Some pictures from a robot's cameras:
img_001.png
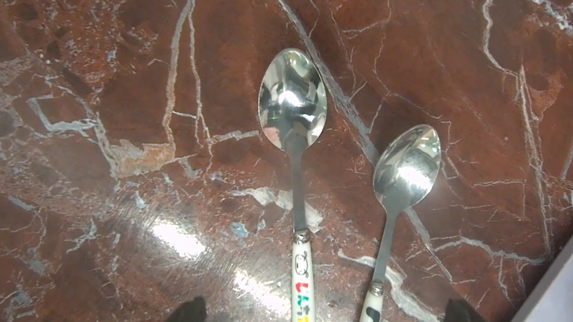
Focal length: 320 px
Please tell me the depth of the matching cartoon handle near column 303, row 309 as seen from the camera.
About 18.2 centimeters.
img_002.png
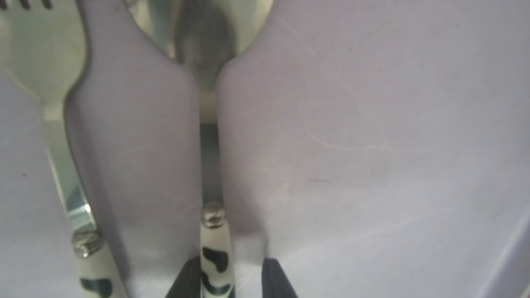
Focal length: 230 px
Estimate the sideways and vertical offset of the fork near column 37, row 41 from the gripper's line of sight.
Shift it 4.5 centimeters left and 8.3 centimeters up.
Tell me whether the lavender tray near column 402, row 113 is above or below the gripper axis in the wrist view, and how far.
Estimate: 6.1 centimeters up.
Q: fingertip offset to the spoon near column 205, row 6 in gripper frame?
The spoon near column 205, row 6 is 0.6 centimeters left, 9.0 centimeters up and 0.0 centimeters back.
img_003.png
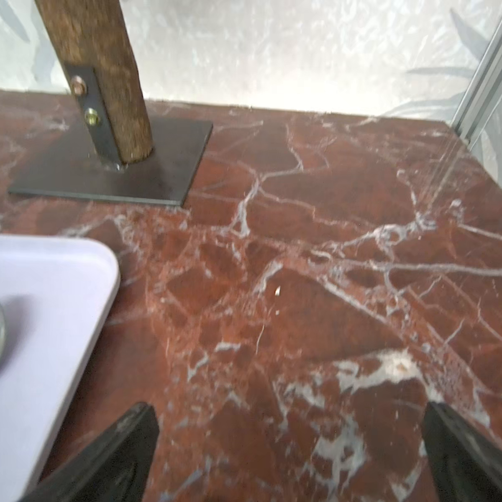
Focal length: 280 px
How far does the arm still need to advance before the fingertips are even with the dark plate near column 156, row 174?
Close to 20.5 centimeters.
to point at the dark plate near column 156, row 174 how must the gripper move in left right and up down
It needs 12.9 centimeters left and 3.0 centimeters up.
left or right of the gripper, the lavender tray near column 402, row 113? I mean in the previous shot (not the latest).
Right, as far as I can tell.
